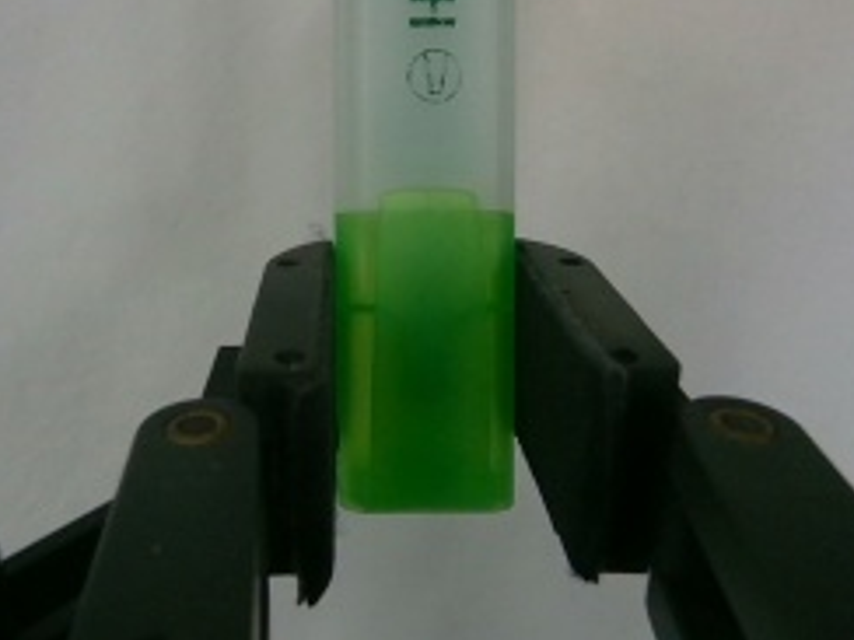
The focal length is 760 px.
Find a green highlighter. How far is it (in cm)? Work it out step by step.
Pixel: (425, 183)
Edges: (337, 173), (512, 173)
Apparent size = 512 - 337 = 175 px
Real size: about 2.0 cm
Distance from the camera = focal length * real size / apparent size = 760 * 2.0 / 175 = 8.7 cm
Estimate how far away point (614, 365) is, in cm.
6.8
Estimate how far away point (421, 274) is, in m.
0.086
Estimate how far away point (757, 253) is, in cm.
16.0
